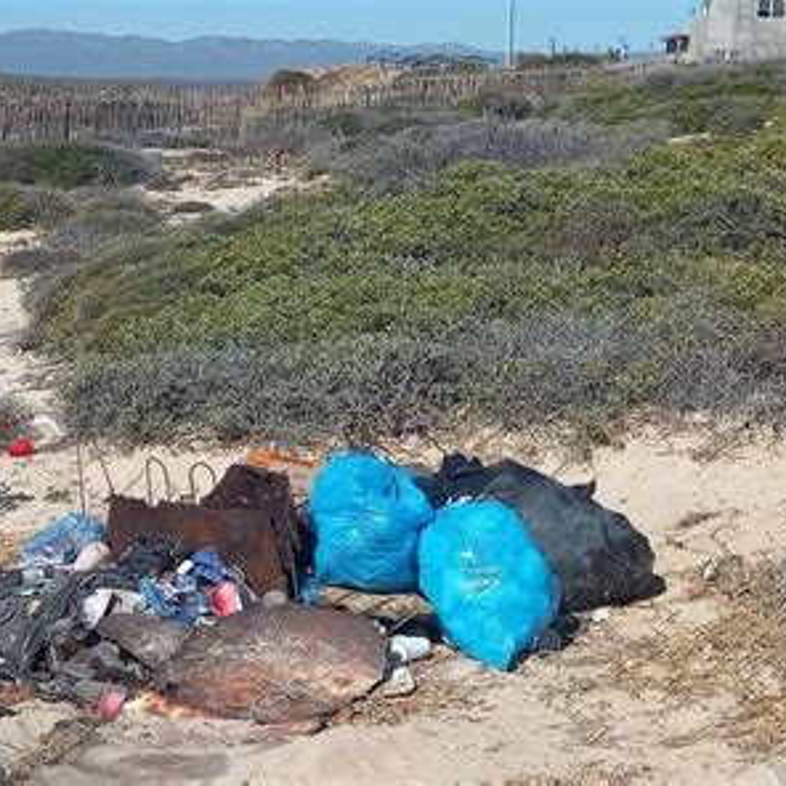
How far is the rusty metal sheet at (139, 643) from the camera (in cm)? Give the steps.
Edge pixels: (110, 614), (173, 655)
Real size ≈ 27.8 cm
Size in the image = √((173 - 110)² + (655 - 614)²) = 75 px
Focal length ≈ 1610 px
Distance from the camera = focal length · real size / size in the image = 1610 · 27.8 / 75 = 596.8 cm
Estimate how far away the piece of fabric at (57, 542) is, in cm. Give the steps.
Edge pixels: (23, 565), (98, 517)
Real size ≈ 38.9 cm
Size in the image = √((98 - 23)² + (565 - 517)²) = 89 px
Distance from the camera = focal length · real size / size in the image = 1610 · 38.9 / 89 = 703.7 cm
